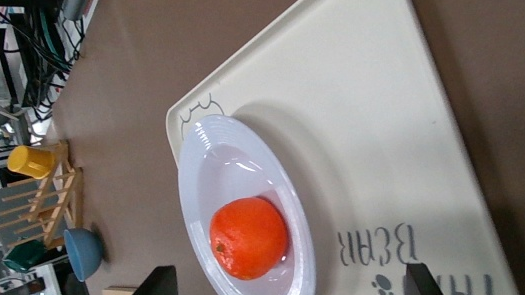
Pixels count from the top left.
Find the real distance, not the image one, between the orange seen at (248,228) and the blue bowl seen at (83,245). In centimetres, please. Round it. approx. 80 cm
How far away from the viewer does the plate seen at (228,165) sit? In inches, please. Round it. approx. 16 in
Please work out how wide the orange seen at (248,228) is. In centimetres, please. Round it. approx. 7 cm
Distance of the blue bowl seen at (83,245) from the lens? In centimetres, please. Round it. approx. 93 cm
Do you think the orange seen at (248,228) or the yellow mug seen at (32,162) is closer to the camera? the orange
